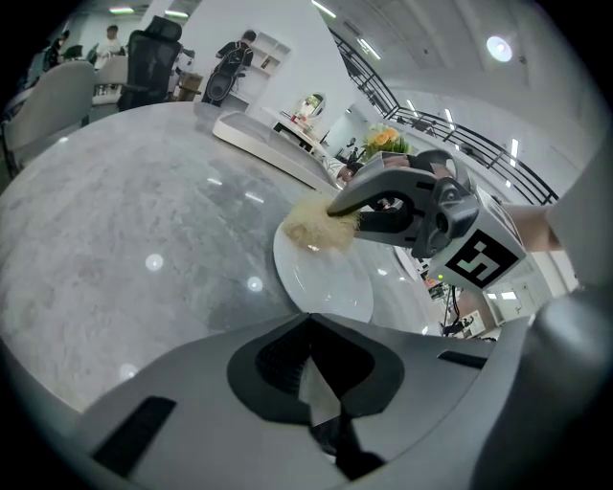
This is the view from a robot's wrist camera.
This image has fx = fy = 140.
Query: Need depth of the spot at pixel (192, 210) from the camera. Roughly is fine. Answer in a sentence.
Result: From the look of it, the spot at pixel (192, 210) is 10 centimeters from the camera.
Query: Distance from camera: which is greater, the spot at pixel (251, 135) or the spot at pixel (230, 313)? Answer in a sentence.
Result: Of the spot at pixel (251, 135) and the spot at pixel (230, 313), the more distant from the viewpoint is the spot at pixel (251, 135).
Query: Check whether the distance from the camera to the spot at pixel (355, 182) is below 30 centimeters. Return a boolean.
Result: true
Query: The spot at pixel (427, 201) further away than the spot at pixel (332, 110)? Return a boolean.
Result: false
